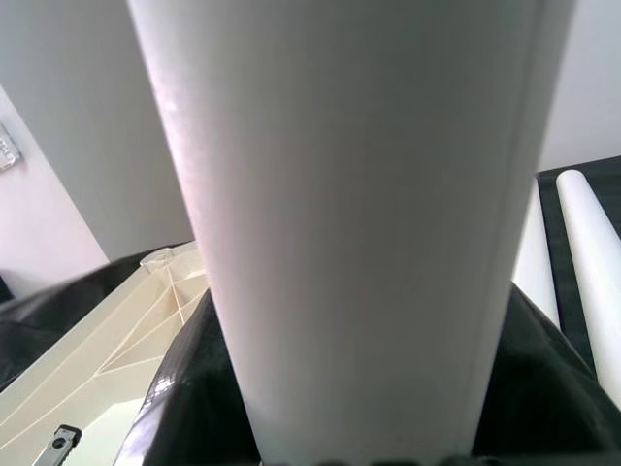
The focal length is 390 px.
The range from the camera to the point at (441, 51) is 4.1 centimetres.
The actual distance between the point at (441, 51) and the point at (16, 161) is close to 107.4 centimetres.
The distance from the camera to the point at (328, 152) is 4.4 centimetres.
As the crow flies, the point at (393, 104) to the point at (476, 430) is 5.7 centimetres.
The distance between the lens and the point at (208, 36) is 4.1 centimetres.
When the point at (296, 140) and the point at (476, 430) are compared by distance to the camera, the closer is the point at (296, 140).
